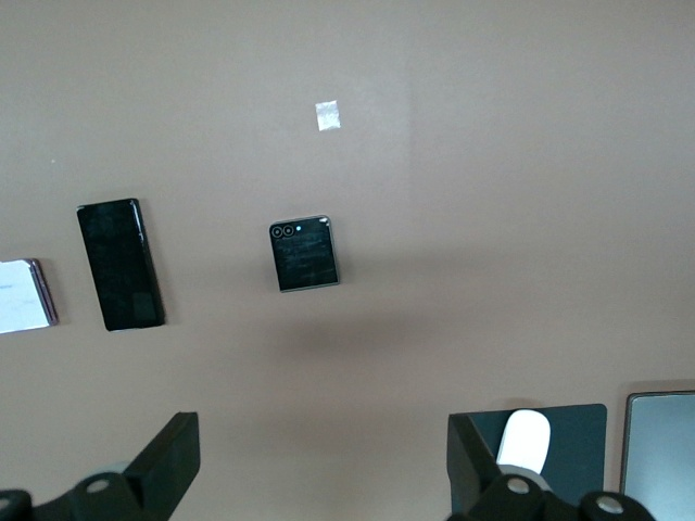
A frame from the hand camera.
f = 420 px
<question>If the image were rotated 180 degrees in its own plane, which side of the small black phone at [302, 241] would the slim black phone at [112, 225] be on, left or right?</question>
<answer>right</answer>
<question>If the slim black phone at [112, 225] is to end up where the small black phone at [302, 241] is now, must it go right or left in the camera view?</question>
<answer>right</answer>
